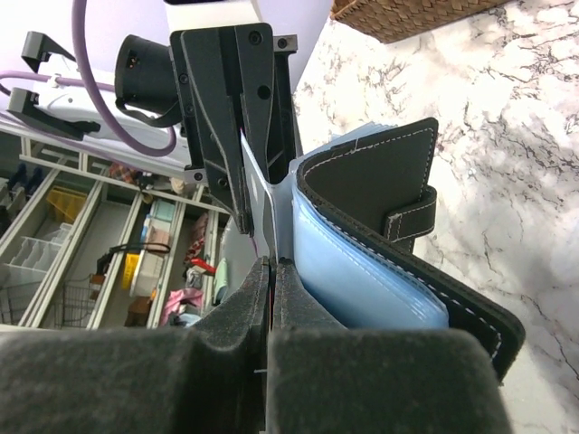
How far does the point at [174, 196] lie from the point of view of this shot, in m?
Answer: about 2.812m
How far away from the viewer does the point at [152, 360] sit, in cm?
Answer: about 3.2cm
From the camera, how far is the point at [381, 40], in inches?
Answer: about 16.7in
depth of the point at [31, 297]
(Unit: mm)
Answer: about 2092mm
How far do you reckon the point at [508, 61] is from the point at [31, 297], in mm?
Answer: about 2582mm
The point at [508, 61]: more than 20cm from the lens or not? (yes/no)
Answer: yes
